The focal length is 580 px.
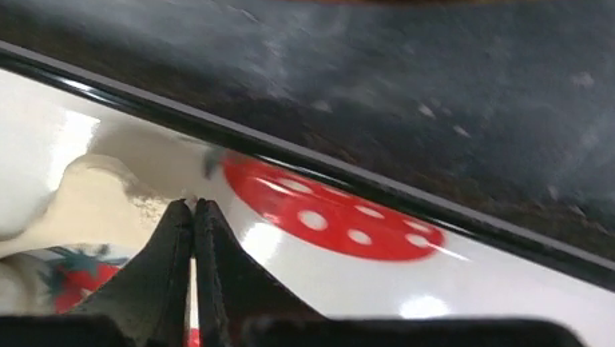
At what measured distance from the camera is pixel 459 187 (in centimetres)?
16.9

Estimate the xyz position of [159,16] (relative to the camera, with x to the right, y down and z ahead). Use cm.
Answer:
(-3.9, -4.2, 14.9)

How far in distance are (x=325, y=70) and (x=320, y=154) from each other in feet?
0.072

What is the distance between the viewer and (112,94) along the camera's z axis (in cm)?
14.9

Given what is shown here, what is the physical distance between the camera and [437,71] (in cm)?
14.8

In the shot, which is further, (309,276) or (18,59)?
(309,276)

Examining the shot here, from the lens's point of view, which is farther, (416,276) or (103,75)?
(416,276)

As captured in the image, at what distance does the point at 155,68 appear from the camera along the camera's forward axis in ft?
0.521

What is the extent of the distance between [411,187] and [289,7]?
0.055m

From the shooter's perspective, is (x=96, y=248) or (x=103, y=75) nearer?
(x=103, y=75)

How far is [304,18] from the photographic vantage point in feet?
0.472

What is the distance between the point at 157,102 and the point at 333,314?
100mm

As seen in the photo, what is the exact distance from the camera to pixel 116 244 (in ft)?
0.650

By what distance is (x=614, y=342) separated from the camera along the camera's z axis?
18.9cm

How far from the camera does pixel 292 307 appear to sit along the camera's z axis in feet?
0.271

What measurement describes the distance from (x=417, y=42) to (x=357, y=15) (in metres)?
0.016

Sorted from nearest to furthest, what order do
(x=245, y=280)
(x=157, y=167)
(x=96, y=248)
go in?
(x=245, y=280)
(x=157, y=167)
(x=96, y=248)

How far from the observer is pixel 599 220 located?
169 millimetres

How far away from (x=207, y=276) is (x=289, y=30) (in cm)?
7.5

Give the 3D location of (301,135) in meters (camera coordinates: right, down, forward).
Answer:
(-0.002, -0.011, 0.166)

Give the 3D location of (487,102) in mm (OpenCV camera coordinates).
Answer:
(43, -18, 152)

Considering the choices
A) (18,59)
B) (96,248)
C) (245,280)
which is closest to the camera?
(245,280)

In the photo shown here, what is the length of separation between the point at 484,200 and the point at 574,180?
2.2 centimetres
